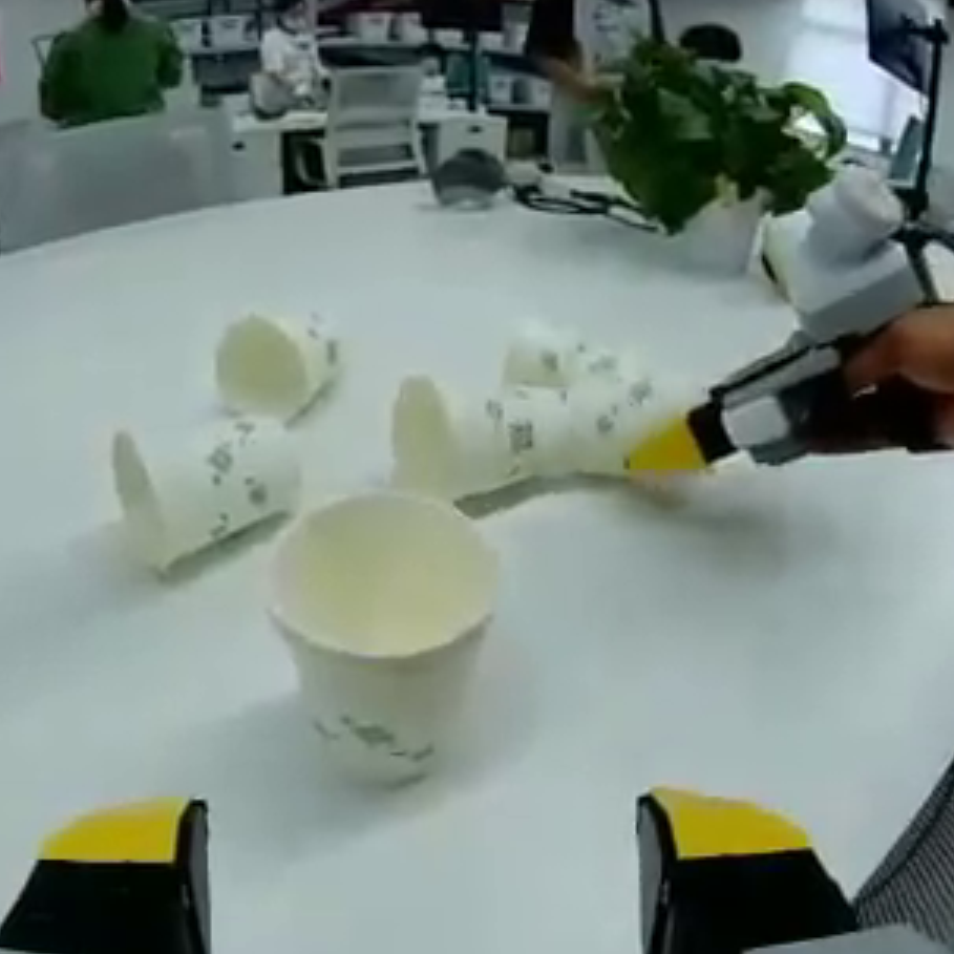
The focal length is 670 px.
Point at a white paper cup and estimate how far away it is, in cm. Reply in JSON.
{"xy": [385, 580], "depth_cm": 20.9}
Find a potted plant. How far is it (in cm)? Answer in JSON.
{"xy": [713, 149], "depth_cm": 66.6}
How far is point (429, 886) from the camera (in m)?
0.205
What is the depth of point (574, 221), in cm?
97.2
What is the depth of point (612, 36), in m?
1.397
